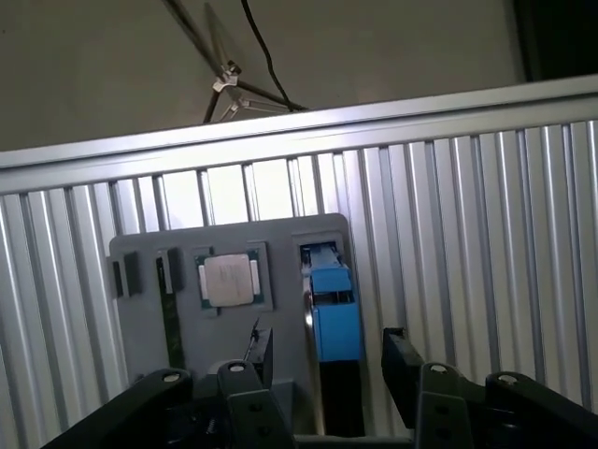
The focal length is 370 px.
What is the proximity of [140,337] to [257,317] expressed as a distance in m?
0.103

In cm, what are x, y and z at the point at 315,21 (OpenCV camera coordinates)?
(5.1, -63.2, 111.9)

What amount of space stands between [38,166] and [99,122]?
3.107 feet

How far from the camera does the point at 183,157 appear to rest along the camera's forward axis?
32.1cm

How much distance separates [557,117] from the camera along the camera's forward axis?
32.4cm

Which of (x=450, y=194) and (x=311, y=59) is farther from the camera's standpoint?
(x=311, y=59)

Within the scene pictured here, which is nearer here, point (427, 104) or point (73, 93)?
point (427, 104)

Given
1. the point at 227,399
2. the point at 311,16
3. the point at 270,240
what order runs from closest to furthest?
1. the point at 227,399
2. the point at 270,240
3. the point at 311,16

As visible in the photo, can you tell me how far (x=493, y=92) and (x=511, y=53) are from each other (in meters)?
1.016

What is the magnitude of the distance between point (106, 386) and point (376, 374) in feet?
0.793

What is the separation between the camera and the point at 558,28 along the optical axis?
0.986 metres

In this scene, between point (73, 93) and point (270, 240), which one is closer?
point (270, 240)

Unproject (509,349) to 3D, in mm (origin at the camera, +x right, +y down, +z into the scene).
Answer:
(191, 108, 331)

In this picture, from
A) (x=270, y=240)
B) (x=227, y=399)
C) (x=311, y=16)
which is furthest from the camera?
(x=311, y=16)

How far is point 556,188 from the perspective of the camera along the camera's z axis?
0.326 m

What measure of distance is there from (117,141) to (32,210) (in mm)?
98

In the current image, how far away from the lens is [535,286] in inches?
12.96

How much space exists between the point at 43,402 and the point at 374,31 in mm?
1192

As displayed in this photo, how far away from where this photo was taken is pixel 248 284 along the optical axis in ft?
1.008

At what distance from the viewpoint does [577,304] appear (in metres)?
0.330

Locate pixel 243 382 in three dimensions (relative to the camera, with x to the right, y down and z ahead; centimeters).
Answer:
(-1.6, 4.3, 10.4)

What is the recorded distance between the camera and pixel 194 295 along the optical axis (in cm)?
31.6

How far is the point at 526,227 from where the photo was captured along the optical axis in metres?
0.328
